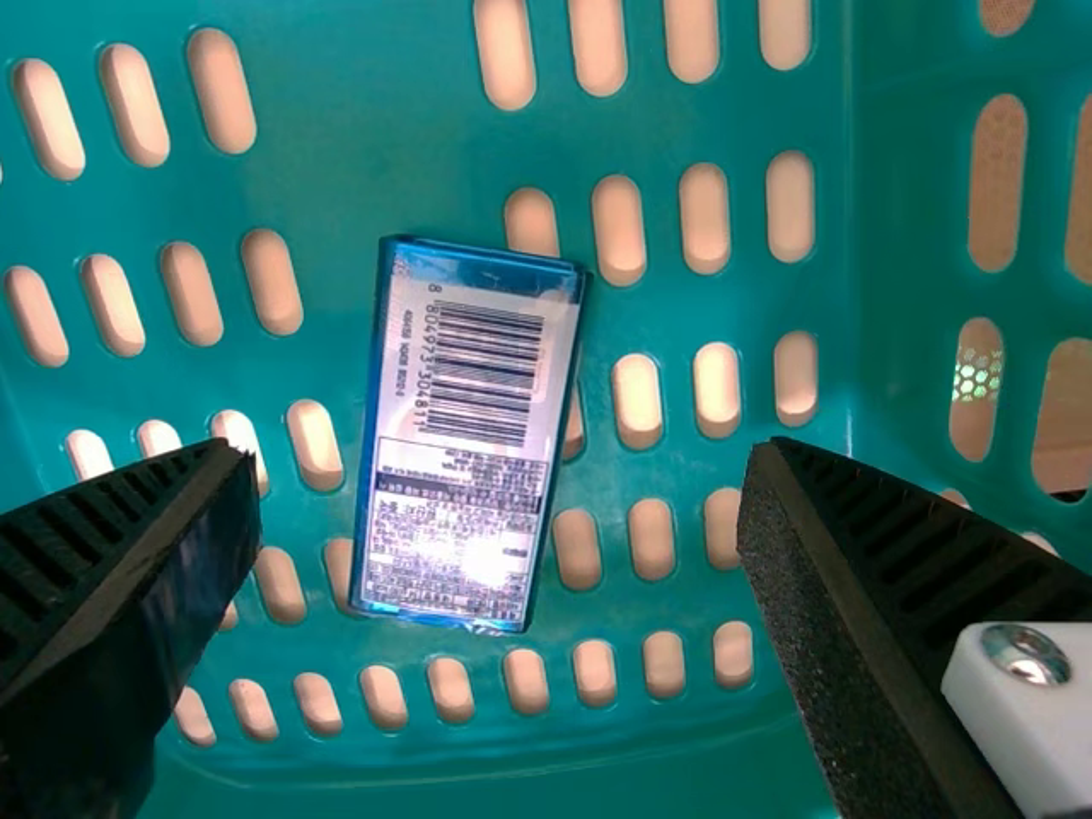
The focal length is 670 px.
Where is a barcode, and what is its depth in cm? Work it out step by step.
Position in the image: (487, 348)
Endpoints: (472, 438), (490, 310)
Apparent size = sqrt((490 - 472)**2 + (438 - 310)**2) = 129 px
True size ~ 2.6 cm
Distance from the camera = focal length * true size / apparent size = 670 * 2.6 / 129 = 13.5 cm
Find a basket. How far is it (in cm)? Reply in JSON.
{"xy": [797, 186], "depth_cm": 13.6}
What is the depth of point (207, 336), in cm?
14.4
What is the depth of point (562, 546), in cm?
16.3
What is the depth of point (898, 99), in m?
0.118
